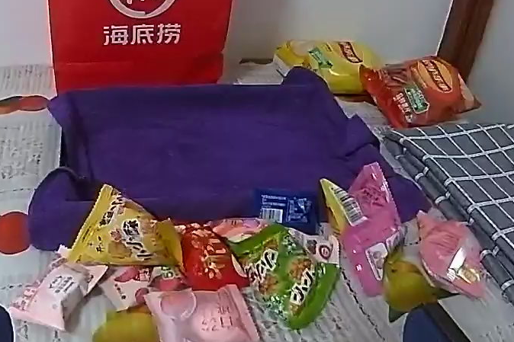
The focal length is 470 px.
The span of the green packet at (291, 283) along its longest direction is three inches.
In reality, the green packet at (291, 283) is two inches wide.
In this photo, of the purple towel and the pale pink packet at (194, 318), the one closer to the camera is the pale pink packet.
